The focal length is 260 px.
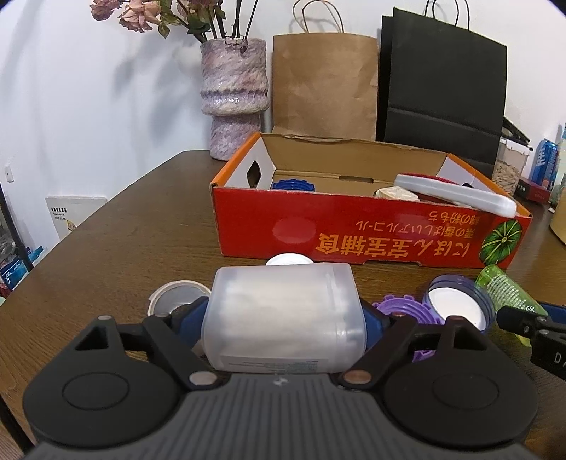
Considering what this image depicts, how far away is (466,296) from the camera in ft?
0.61

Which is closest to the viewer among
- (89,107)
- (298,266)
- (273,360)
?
(273,360)

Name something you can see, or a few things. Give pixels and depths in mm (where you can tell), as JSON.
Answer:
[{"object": "frosted white plastic bottle", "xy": [283, 318], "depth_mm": 120}, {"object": "white ring", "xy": [176, 295]}, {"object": "red cardboard box", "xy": [353, 233], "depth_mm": 211}, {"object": "purple vase", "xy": [233, 95], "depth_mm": 408}, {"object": "blue lid", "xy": [293, 184]}]

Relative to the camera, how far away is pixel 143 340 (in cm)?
8.1

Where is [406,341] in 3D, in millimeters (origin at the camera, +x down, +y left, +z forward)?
(35, -42, 76)

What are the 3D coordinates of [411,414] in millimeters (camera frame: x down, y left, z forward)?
(38, -28, 42)

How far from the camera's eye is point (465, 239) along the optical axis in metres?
0.20

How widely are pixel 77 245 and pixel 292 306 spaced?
280 mm

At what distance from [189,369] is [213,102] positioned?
1.497ft

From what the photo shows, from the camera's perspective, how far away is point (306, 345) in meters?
0.11

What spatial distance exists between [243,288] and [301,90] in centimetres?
43.5

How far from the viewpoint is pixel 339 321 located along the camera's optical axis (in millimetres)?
116

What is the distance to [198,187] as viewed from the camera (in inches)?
14.98

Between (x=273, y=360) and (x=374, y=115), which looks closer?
(x=273, y=360)

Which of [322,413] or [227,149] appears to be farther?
[227,149]

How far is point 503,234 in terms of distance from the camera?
0.20m

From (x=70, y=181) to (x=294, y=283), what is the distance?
97.8 cm

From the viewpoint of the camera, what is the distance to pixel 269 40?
0.44 meters
